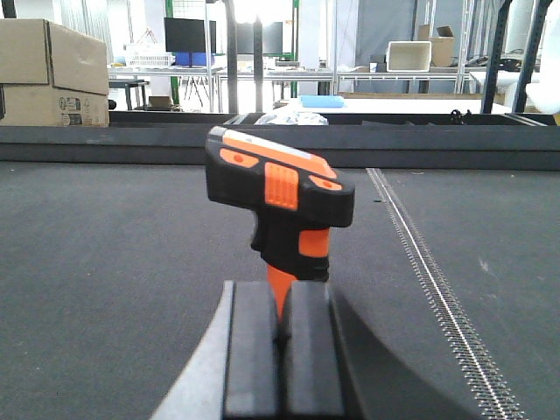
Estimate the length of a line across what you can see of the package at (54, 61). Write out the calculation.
Physical size ≈ 21.4 cm
Edge pixels: (54, 24), (54, 125)
Size in pixels = 125 - 24 = 101 px
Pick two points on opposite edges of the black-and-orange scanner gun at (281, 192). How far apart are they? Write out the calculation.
Physical size ≈ 10.9 cm
Edge pixels: (247, 133), (327, 269)
Size in pixels = sqrt((327 - 247)^2 + (269 - 133)^2) = 158 px
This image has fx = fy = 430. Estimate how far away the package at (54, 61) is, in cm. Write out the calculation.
Distance from the camera = focal length * physical size / size in pixels = 430 * 21.4 / 101 = 91.1 cm
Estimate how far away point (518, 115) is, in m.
1.694
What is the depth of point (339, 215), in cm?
26.8
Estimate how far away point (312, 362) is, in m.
0.081
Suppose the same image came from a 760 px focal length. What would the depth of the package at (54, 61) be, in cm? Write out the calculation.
Distance from the camera = focal length * physical size / size in pixels = 760 * 21.4 / 101 = 161.0 cm
